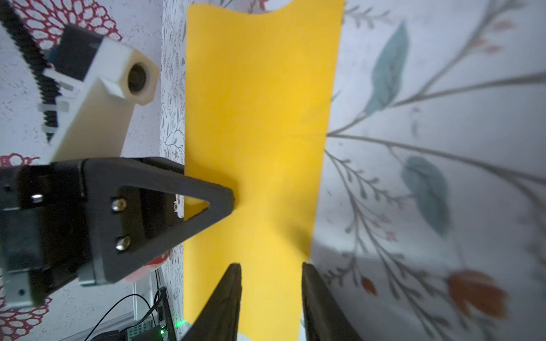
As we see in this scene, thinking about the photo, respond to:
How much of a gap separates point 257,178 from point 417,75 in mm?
89

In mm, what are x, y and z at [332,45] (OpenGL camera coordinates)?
(27, 50, -85)

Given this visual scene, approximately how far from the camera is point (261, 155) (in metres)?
0.117

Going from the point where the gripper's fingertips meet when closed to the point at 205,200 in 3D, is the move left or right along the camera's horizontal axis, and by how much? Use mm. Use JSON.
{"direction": "left", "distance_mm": 41}

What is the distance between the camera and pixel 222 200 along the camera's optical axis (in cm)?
12.2

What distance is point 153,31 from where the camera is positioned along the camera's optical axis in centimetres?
48.3

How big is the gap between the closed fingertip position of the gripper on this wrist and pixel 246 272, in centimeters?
4.3

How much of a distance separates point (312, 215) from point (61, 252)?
131 millimetres

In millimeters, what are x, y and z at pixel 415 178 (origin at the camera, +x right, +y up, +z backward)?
(46, -4, -61)

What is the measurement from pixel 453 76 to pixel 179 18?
0.381m

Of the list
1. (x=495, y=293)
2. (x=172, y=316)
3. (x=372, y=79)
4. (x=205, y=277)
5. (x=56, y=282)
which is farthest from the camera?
(x=172, y=316)

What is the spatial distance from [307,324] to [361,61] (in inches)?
4.11

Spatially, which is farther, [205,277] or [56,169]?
[205,277]

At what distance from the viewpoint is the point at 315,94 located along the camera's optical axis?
0.092m

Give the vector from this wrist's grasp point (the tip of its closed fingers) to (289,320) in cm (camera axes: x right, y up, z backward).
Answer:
(1.1, -3.2, -1.4)

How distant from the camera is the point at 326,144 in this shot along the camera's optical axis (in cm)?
8.8

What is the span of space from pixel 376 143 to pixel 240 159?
0.082 metres

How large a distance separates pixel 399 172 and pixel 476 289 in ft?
0.112

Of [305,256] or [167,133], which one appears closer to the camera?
[305,256]

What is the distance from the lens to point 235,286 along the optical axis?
8.4 cm

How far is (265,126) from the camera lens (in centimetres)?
11.5

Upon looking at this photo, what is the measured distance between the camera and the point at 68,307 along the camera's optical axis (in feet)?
1.742

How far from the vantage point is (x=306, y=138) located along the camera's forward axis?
9.6 centimetres

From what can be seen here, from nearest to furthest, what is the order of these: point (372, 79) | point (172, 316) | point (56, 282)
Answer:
1. point (372, 79)
2. point (56, 282)
3. point (172, 316)

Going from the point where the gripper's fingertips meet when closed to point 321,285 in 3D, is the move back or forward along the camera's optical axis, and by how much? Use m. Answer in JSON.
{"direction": "back", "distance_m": 0.018}

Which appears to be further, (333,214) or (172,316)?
(172,316)

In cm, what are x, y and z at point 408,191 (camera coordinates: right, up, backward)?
(4.5, -0.8, -6.3)
